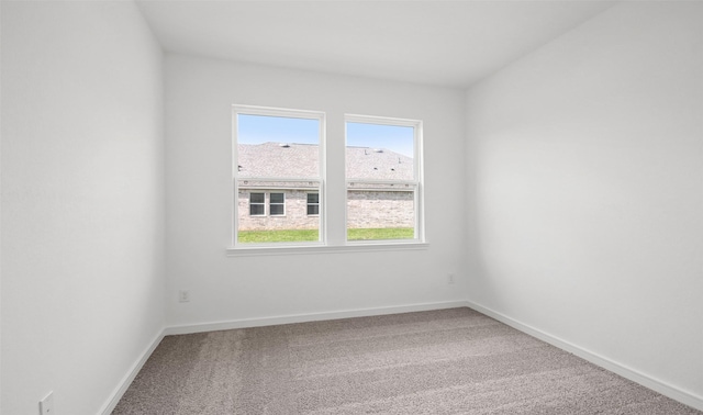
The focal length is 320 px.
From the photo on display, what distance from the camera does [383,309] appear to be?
12.0 ft

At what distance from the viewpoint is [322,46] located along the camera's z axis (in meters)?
2.93

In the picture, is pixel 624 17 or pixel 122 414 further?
pixel 624 17

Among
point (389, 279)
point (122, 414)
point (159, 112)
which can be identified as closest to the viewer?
point (122, 414)

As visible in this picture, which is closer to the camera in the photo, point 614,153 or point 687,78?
point 687,78

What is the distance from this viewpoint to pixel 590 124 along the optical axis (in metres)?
2.52

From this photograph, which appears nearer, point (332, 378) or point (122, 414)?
point (122, 414)

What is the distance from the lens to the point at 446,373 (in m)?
2.34

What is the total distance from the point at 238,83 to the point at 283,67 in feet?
1.62

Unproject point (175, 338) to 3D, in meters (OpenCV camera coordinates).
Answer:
(-1.62, 1.21, 2.96)

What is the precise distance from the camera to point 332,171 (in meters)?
3.53

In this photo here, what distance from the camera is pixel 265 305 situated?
3311 millimetres

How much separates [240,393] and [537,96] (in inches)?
136

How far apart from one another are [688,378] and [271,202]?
3448mm

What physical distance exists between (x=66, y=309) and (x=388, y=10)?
8.80 feet

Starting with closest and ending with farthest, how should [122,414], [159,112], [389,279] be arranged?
[122,414]
[159,112]
[389,279]

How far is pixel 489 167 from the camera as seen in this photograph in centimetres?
361

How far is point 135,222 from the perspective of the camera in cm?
232

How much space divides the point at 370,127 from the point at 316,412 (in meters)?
2.90

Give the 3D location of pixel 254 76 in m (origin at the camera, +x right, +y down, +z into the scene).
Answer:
(-0.99, -1.34, 3.28)

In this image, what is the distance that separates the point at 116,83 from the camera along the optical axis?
79.2 inches

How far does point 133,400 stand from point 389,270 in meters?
2.52

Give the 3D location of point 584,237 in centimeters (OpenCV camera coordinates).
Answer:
(186, 24, 257)
